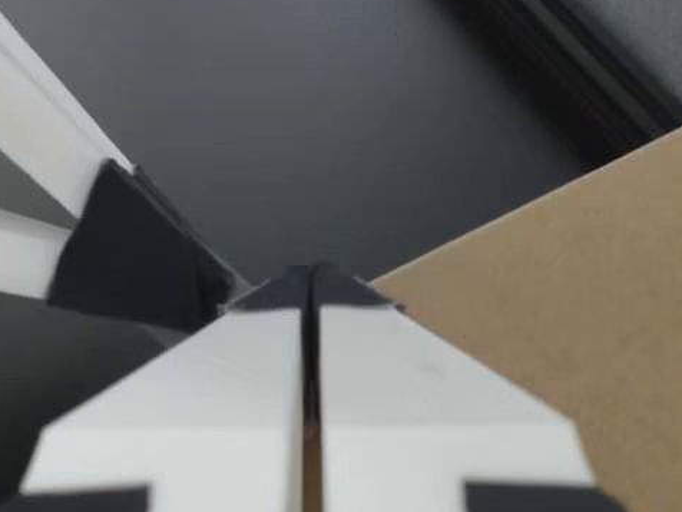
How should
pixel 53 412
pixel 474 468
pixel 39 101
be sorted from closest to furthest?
1. pixel 474 468
2. pixel 39 101
3. pixel 53 412

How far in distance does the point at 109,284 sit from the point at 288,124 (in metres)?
0.177

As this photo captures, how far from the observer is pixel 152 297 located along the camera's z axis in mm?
147

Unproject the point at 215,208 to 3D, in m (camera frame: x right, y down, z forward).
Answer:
(-0.041, -0.015, 0.295)

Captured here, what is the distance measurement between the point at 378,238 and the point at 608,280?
14.1 cm

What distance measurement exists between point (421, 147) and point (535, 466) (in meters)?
0.255

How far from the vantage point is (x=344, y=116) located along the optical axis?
316 millimetres

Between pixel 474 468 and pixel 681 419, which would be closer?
pixel 474 468

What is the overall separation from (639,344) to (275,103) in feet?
0.630

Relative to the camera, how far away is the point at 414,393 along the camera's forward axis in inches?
2.95

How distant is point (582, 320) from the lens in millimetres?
154

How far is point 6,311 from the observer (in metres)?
0.294

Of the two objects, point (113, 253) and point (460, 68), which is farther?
point (460, 68)

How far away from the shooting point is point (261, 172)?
0.996ft

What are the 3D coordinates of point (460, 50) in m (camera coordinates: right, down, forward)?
(0.043, -0.074, 0.334)

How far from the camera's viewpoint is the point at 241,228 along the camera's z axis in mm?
293

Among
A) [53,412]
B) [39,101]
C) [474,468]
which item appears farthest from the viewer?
[53,412]

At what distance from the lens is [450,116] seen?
12.56 inches

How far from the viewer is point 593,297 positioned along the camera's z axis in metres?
0.155

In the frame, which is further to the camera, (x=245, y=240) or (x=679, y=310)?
(x=245, y=240)

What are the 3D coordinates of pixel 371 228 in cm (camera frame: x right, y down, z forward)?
(1.0, -0.9, 29.5)
